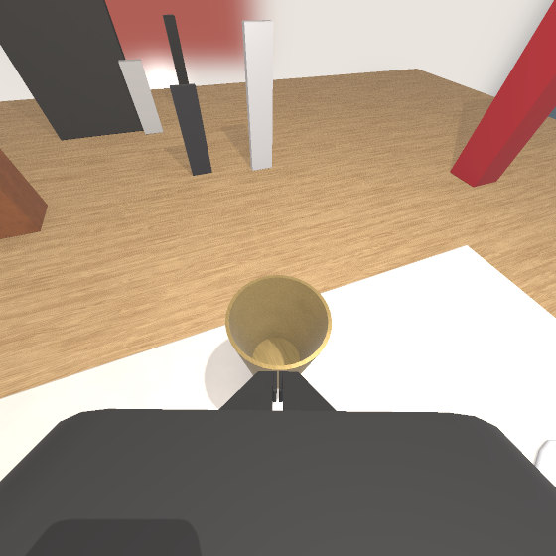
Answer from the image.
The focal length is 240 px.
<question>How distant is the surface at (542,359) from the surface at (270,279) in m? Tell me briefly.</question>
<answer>approx 0.343 metres</answer>
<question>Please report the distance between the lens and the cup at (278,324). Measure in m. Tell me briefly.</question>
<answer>Maybe 0.275 metres.</answer>
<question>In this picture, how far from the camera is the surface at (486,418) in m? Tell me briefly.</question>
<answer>About 0.251 metres.</answer>
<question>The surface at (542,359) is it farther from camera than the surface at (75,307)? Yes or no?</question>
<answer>No</answer>
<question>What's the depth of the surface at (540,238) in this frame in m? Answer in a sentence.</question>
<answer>It's 1.650 metres away.</answer>
